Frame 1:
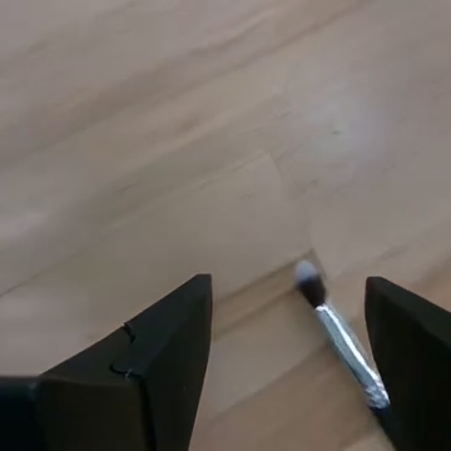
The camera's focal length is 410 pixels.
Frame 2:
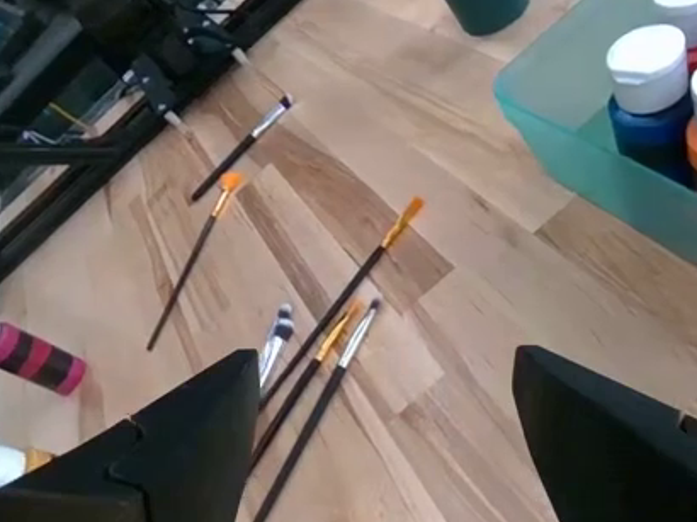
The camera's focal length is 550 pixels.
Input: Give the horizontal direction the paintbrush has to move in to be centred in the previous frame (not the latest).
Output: Left
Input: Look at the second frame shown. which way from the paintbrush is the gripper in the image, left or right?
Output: Right
